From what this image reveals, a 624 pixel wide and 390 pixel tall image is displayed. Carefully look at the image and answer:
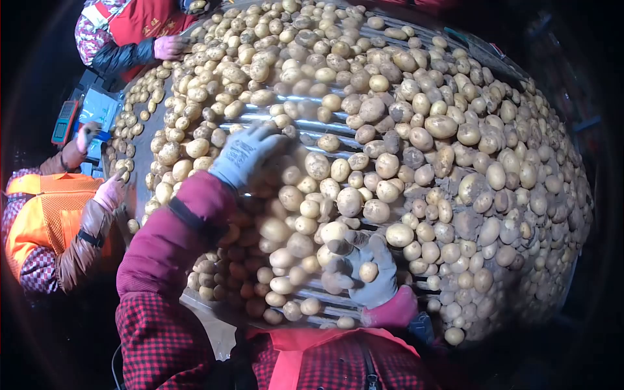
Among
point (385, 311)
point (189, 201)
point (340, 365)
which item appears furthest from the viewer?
point (385, 311)

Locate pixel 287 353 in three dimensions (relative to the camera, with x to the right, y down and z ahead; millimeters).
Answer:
(-22, 176, 175)

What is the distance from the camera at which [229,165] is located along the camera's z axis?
294mm

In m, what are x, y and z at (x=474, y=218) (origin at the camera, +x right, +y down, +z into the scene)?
(0.302, 0.037, 0.265)

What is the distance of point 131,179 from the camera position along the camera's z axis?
47.7 cm

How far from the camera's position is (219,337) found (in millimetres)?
518

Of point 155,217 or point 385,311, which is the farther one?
point 385,311

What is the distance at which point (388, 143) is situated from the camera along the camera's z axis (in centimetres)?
34.8

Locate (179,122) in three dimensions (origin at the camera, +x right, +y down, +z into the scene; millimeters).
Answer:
(-289, -170, 363)

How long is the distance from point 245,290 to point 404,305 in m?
0.314

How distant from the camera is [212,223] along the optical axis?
0.903ft

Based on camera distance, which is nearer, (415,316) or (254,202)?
(415,316)

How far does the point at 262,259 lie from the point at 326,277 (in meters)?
0.137

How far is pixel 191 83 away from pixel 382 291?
61.7 centimetres

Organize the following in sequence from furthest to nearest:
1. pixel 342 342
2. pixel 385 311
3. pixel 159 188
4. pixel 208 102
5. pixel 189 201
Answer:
pixel 208 102
pixel 159 188
pixel 385 311
pixel 189 201
pixel 342 342

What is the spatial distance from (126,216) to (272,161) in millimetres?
571

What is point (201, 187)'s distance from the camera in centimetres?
25.3

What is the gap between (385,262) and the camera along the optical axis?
0.269 metres

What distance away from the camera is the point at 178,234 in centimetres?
22.3

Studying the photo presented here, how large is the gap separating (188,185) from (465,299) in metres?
0.574

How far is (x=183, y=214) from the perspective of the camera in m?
0.240

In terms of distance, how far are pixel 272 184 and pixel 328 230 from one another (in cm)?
13.8

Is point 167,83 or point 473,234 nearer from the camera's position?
point 473,234
